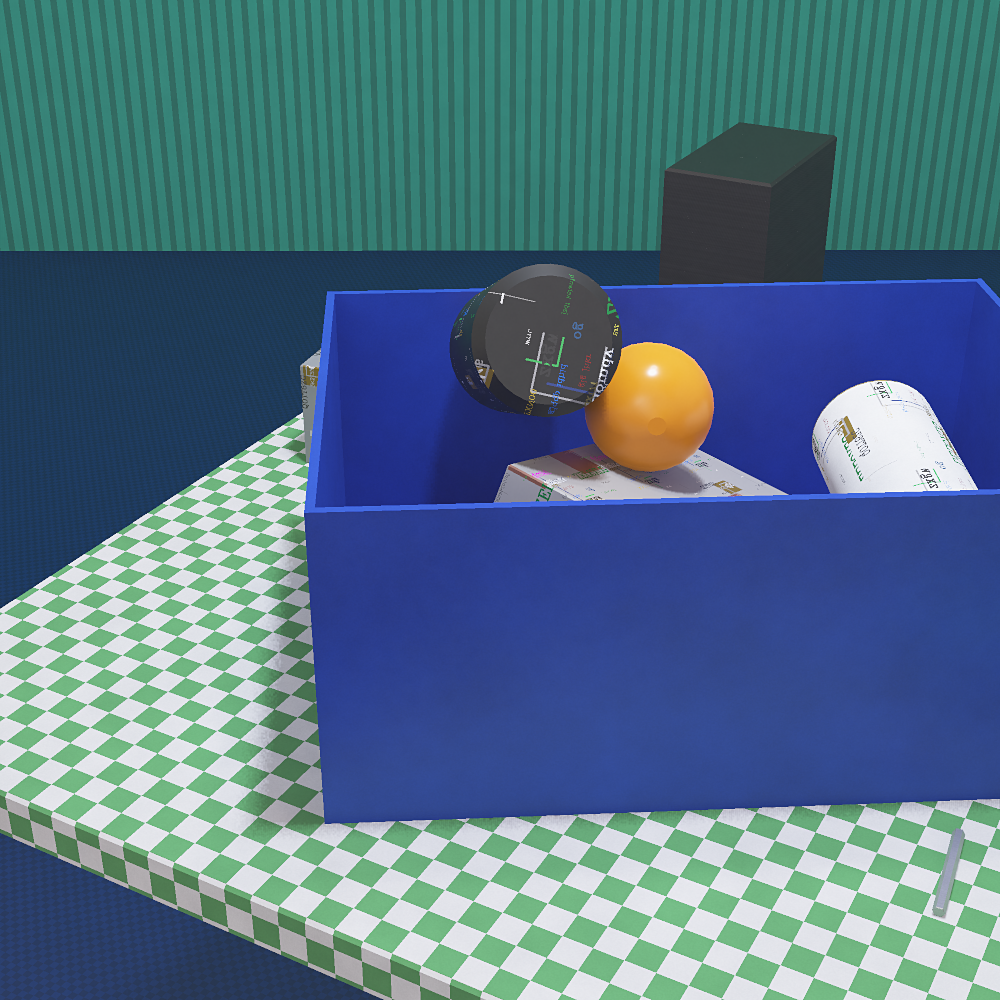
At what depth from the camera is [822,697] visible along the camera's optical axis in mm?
732

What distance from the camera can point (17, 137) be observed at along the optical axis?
3.603 metres

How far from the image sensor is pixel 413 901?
0.704 metres

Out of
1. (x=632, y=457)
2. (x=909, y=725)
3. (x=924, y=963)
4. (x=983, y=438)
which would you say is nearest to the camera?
(x=924, y=963)

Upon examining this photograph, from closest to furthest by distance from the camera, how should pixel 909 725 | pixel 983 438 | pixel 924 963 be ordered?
pixel 924 963
pixel 909 725
pixel 983 438

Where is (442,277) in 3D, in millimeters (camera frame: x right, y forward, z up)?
(-131, 3583, 507)

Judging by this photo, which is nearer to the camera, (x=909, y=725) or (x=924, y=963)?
(x=924, y=963)

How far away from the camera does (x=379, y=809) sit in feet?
2.455

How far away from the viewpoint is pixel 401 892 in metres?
0.709

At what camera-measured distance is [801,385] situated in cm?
93.8

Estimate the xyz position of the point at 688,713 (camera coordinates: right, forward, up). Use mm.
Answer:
(88, 732, -99)

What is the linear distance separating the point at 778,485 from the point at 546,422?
0.152 meters

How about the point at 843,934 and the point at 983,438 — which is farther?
the point at 983,438

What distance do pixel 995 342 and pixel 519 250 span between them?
2910mm

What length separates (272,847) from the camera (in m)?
0.736

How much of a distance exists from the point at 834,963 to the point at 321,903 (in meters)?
0.226

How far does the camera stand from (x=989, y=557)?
700mm

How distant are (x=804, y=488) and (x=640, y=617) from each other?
0.301m

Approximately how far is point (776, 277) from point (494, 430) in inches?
59.04

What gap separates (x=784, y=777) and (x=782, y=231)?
168.2 cm

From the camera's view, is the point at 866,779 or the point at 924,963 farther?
the point at 866,779

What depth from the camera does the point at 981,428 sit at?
2.987ft

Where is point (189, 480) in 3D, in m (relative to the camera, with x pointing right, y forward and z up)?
(-0.536, 2.714, 0.034)
